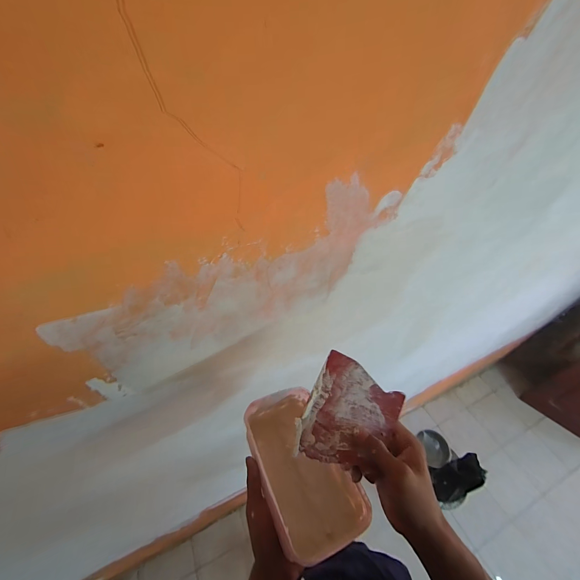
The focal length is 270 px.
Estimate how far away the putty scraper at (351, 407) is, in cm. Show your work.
Endpoints: (355, 360), (309, 458)
Physical size ≈ 13.2 cm
Size in the image = √((355 - 309)² + (458 - 360)²) = 108 px
Depth = focal length · physical size / size in the image = 270 · 13.2 / 108 = 33.0 cm
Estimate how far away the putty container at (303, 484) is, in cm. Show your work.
Endpoints: (280, 390), (335, 553)
Physical size ≈ 23.7 cm
Size in the image = √((335 - 280)² + (553 - 390)²) = 172 px
Depth = focal length · physical size / size in the image = 270 · 23.7 / 172 = 37.2 cm
